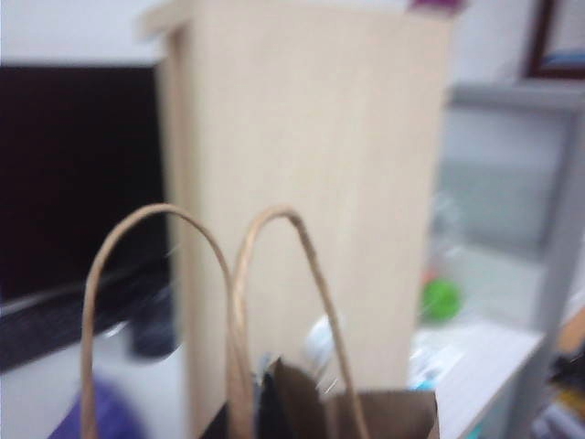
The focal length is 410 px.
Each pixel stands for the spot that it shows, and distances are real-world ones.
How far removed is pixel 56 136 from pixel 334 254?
18.57 inches

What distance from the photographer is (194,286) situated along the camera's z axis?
0.268m

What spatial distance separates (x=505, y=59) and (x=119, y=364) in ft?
5.775

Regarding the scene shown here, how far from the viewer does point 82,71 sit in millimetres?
572

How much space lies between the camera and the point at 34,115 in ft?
1.801

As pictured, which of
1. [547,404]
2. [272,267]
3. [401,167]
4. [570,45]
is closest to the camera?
[272,267]

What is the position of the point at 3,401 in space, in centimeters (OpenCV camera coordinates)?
(-37.8, 23.1, 52.4)

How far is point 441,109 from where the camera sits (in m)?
0.332

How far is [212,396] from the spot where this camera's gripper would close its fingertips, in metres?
0.204

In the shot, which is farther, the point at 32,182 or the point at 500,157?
the point at 500,157

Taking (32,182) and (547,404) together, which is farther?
(547,404)

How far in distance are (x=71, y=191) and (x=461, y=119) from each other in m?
0.711

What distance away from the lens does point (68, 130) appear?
1.905ft

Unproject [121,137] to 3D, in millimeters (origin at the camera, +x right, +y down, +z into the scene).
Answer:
(-271, -125, 630)

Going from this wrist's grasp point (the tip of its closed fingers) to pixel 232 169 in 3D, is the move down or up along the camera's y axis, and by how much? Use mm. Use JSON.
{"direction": "up", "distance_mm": 67}

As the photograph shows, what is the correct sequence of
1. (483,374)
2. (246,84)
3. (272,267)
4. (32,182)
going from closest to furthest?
(246,84) → (272,267) → (32,182) → (483,374)

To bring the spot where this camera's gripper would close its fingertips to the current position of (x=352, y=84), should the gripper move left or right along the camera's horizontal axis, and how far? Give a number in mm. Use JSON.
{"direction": "right", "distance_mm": 44}

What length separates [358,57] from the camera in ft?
0.893

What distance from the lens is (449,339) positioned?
76.9cm

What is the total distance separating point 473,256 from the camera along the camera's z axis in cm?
85.6

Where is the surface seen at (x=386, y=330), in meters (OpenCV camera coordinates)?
(0.075, 0.096, 0.363)

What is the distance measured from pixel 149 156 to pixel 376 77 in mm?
485

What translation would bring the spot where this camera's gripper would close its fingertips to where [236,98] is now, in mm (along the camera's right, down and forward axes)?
(-26, -106, 135)

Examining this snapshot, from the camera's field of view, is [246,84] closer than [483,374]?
Yes

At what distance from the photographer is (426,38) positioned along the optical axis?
0.301 m

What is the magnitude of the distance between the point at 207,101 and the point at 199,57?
2.2 cm

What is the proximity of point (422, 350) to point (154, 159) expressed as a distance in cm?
56.3
